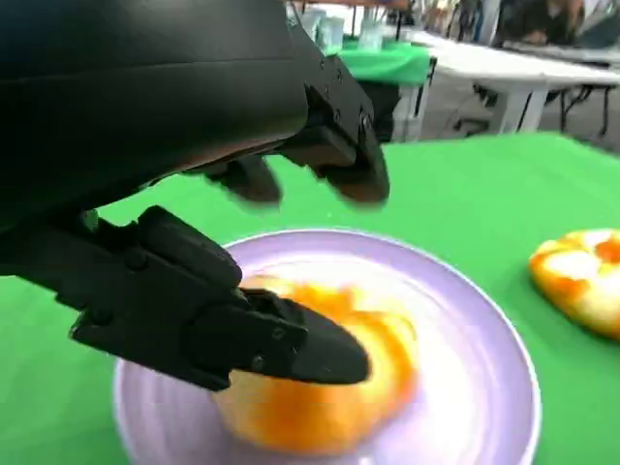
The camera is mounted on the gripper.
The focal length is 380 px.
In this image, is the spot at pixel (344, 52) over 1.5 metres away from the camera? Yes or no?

no

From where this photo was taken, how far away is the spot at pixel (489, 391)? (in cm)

18.3 centimetres

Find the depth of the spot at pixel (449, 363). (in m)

0.202 metres

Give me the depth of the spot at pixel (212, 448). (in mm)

159 millimetres

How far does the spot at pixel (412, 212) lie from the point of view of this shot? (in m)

0.365 metres

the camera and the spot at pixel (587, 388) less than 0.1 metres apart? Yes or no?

no

